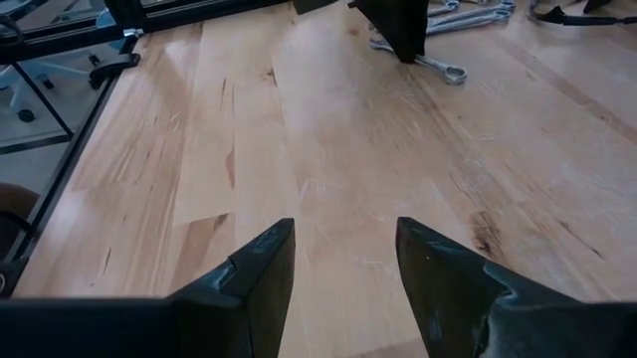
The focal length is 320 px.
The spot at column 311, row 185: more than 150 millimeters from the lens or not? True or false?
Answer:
true
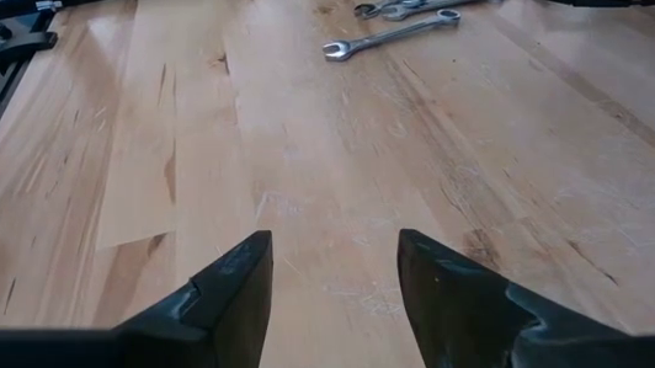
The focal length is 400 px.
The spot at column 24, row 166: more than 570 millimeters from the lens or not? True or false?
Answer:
false
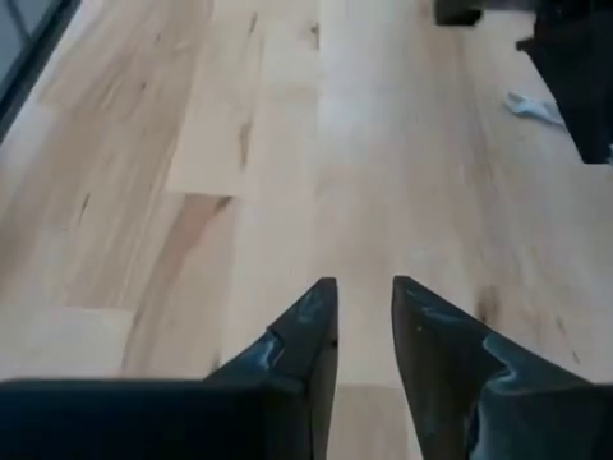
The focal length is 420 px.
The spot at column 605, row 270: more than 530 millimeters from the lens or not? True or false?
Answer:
false
